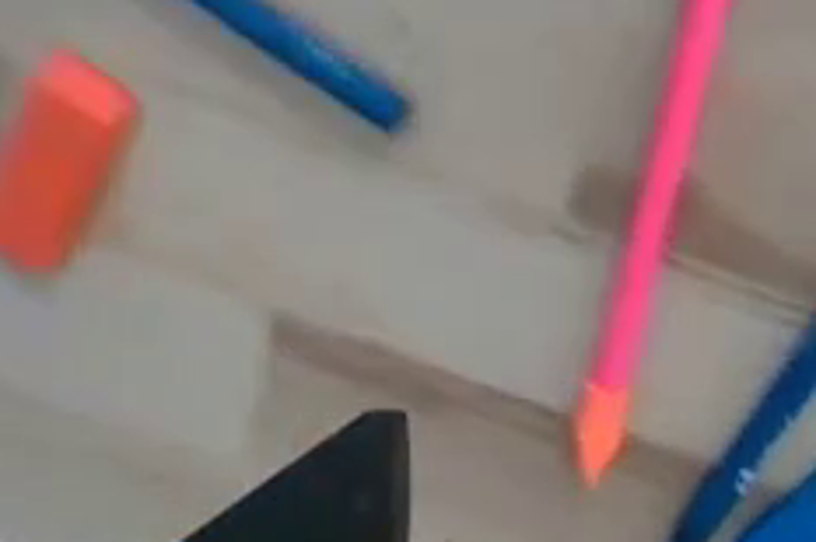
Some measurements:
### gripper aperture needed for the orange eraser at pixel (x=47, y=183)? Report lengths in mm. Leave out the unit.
24

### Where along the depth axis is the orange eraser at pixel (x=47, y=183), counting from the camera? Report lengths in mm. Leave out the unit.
250

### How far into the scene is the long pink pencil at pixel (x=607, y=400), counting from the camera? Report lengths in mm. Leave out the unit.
245

